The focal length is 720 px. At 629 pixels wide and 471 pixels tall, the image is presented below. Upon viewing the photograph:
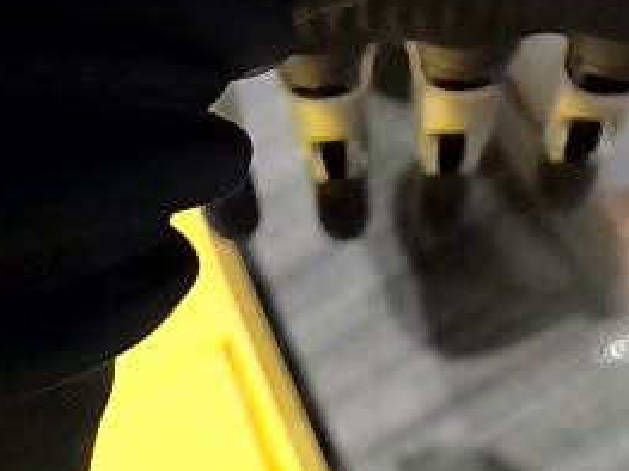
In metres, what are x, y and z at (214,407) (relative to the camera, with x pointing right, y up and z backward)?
(-0.064, -0.111, -0.461)

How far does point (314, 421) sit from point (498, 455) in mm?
164

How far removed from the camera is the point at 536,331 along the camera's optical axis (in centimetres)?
58.3

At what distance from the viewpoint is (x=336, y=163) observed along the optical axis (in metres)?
0.188

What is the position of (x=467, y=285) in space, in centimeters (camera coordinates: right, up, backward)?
(13.2, -4.4, -61.9)

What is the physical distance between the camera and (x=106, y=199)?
0.182 feet

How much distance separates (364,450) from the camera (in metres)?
0.607

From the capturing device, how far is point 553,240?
1.974ft

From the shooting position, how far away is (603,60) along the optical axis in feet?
0.385

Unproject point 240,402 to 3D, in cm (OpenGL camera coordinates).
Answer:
(-4.7, -10.7, -45.7)

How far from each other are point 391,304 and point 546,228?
148 mm

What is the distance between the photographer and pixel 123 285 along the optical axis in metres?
0.062

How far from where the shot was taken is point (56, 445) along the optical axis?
60 millimetres

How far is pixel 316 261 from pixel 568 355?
0.794ft

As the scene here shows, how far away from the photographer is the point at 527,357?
57.9cm
